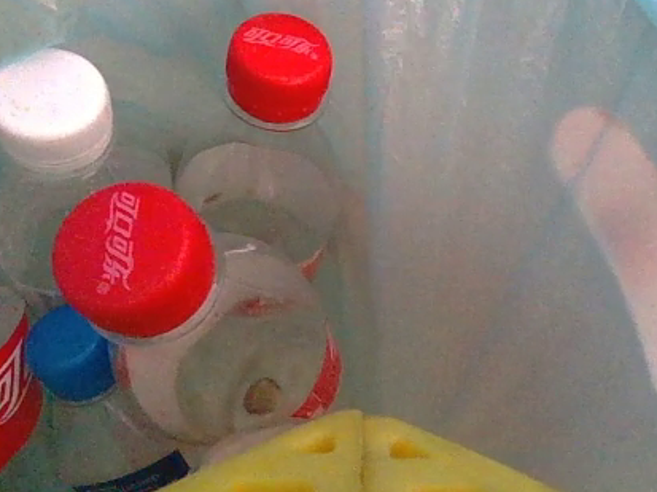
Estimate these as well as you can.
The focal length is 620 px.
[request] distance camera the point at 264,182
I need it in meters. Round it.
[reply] About 0.21 meters.
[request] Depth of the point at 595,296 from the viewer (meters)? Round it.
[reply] About 0.18 meters.
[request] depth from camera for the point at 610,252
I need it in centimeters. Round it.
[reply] About 17 centimeters.
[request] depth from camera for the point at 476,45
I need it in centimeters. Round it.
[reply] About 18 centimeters.
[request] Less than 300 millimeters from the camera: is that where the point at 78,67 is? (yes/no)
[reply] Yes.
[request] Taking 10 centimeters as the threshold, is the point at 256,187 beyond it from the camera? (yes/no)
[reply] Yes.
